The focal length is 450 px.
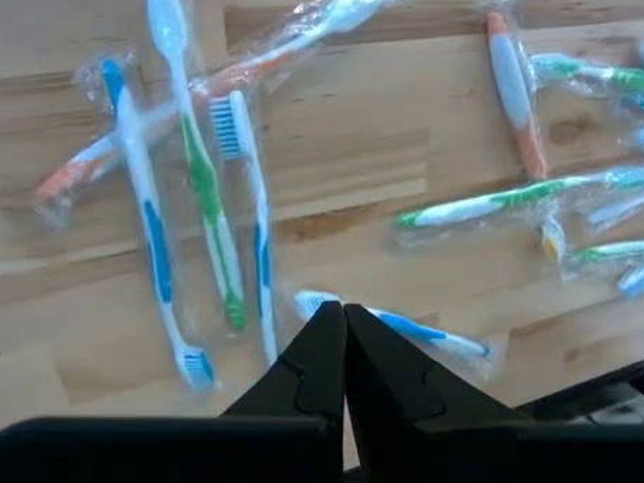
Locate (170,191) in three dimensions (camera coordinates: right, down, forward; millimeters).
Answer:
(-76, -25, 222)

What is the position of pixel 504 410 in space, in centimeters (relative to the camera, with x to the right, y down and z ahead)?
(2.4, 2.3, 6.1)

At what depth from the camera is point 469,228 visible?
1.017ft

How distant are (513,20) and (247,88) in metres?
0.158

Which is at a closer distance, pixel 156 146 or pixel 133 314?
pixel 156 146

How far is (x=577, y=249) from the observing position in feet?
1.191

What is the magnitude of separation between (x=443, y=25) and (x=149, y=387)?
10.29 inches

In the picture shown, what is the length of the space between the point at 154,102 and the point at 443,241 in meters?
0.197

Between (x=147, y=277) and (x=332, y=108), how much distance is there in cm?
13.2

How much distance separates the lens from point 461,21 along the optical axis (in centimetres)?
24.7

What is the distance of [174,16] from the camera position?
0.180m

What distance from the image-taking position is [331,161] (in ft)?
0.821

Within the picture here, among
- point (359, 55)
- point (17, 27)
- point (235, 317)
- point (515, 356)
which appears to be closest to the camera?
point (17, 27)

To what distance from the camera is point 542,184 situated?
31.3cm

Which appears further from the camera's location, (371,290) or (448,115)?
(371,290)

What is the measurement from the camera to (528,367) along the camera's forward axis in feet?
1.318

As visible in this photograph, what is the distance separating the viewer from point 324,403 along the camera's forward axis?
6.2cm

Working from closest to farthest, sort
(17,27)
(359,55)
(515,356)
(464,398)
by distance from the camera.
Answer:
(464,398) < (17,27) < (359,55) < (515,356)

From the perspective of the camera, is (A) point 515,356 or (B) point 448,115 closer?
(B) point 448,115

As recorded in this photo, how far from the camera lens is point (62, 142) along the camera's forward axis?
19.4cm

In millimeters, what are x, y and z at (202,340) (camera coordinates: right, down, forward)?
(-71, 59, 263)

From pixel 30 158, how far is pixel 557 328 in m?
0.403

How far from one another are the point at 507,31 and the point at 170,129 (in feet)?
0.631
